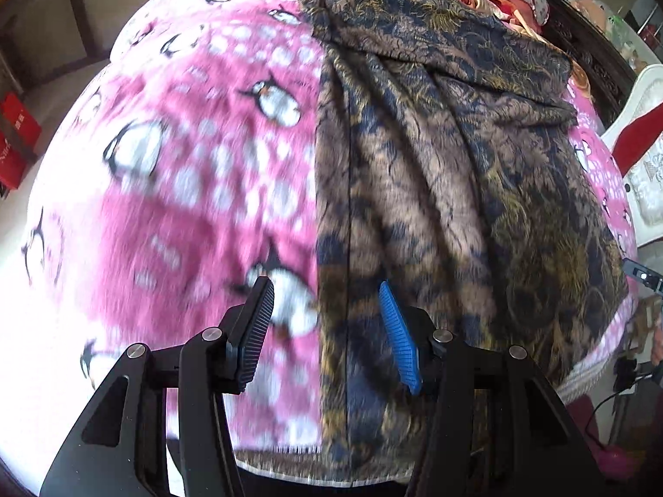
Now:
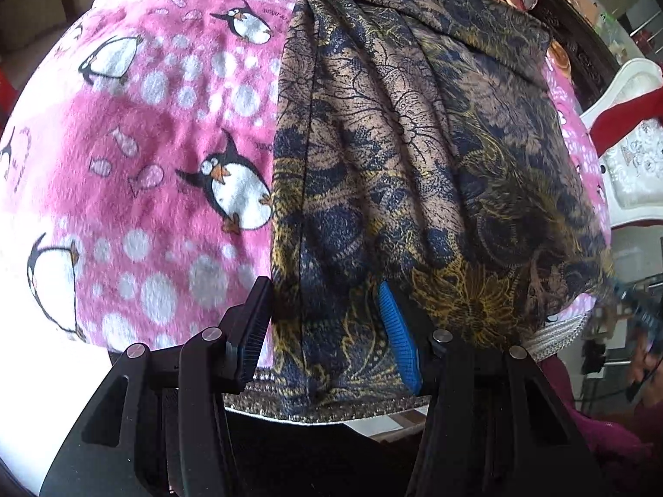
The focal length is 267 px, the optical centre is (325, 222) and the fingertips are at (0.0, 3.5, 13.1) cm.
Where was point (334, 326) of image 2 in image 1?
[376, 415]
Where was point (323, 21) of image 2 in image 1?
[353, 94]
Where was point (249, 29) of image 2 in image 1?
[277, 107]
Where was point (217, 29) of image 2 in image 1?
[244, 110]
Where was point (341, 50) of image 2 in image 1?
[374, 130]
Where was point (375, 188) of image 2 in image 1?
[413, 285]
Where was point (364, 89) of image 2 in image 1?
[400, 176]
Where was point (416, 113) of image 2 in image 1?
[452, 195]
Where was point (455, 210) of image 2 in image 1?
[488, 294]
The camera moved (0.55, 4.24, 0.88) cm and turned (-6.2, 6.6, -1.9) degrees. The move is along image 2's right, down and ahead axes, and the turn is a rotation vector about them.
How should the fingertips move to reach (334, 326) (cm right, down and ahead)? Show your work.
In image 1: (376, 415)
Lens distortion: too large to triangulate
Depth ≈ 12.0 cm
Right of the camera ≈ 0.4 cm
Down from the camera ≈ 4.9 cm
From the fingertips = (right, down, depth) - fingertips = (0.4, 4.9, 12.0) - (0.0, 3.5, 13.1) = (0.4, 1.4, -1.1) cm
Is that point where the fingertips would close? maybe
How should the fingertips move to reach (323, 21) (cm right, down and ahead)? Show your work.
In image 1: (353, 94)
Lens distortion: too large to triangulate
Depth ≈ 16.7 cm
Right of the camera ≈ -0.1 cm
Down from the camera ≈ -15.9 cm
From the fingertips = (right, down, depth) - fingertips = (-0.1, -15.9, 16.7) - (0.0, 3.5, 13.1) = (-0.1, -19.4, 3.6) cm
Is that point where the fingertips would close? no
